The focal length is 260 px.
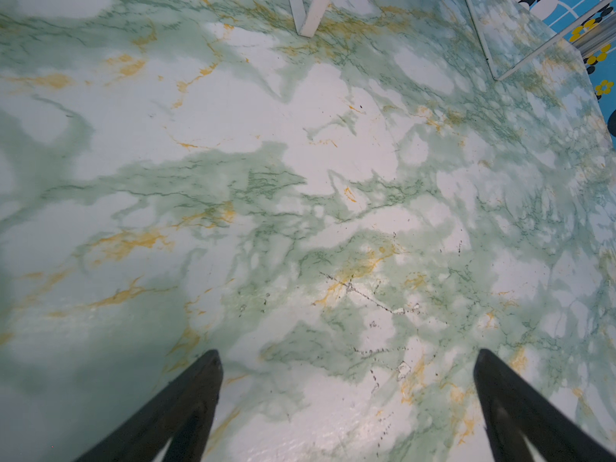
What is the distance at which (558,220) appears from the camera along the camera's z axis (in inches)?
11.43

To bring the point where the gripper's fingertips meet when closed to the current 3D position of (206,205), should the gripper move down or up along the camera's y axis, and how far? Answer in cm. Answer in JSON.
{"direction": "up", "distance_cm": 5.9}

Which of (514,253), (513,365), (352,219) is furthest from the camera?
(514,253)

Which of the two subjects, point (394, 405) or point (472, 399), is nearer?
point (394, 405)

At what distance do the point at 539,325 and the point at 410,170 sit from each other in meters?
0.202

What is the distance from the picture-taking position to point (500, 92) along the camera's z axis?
0.302 metres

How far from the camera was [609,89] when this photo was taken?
474 millimetres

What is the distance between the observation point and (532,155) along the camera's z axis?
30.0 cm

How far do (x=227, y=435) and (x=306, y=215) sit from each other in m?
0.113

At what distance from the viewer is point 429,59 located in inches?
10.10

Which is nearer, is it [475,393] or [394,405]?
[394,405]

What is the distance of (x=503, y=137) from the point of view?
281mm

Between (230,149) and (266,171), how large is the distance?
0.024m

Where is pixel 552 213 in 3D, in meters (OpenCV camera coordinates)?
(0.315, -0.020, 0.288)

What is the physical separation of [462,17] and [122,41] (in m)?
0.386

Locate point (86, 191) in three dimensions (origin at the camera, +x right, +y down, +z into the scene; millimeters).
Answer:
(-101, -18, 137)

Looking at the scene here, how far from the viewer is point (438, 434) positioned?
6.83 inches

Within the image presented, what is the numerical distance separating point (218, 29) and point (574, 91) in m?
0.642

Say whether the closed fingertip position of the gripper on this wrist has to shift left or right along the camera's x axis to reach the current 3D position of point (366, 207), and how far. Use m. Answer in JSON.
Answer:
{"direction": "right", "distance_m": 0.031}

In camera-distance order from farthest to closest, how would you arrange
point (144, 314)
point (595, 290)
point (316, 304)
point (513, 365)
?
point (595, 290) > point (513, 365) > point (316, 304) > point (144, 314)

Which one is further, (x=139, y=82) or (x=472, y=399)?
(x=472, y=399)

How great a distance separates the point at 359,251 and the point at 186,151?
4.75 inches

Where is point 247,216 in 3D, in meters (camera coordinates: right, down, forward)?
(-0.034, -0.009, 0.160)

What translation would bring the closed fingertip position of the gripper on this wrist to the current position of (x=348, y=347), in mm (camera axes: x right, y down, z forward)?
(12, 23, 69)

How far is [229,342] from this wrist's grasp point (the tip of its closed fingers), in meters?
0.072

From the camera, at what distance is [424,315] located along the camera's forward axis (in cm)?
18.9

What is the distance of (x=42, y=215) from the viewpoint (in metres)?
0.131
